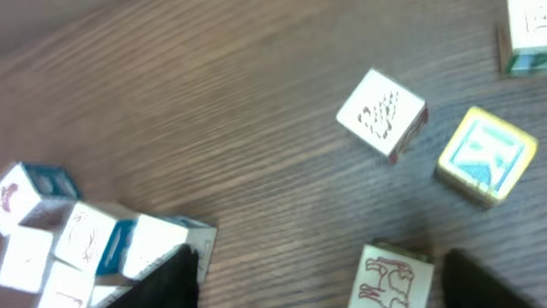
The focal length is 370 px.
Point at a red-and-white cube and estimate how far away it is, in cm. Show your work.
Pixel: (388, 301)
Edge pixels: (356, 280), (426, 299)
Apparent size = sqrt((426 - 356)^2 + (299 - 280)^2) = 73 px
Real size ≈ 2.9 cm
Distance = focal length * real size / apparent size = 370 * 2.9 / 73 = 14.7 cm
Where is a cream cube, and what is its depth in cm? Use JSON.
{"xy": [21, 275], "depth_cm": 19.8}
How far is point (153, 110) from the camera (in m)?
0.238
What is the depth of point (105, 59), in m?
0.260
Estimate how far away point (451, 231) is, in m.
0.175
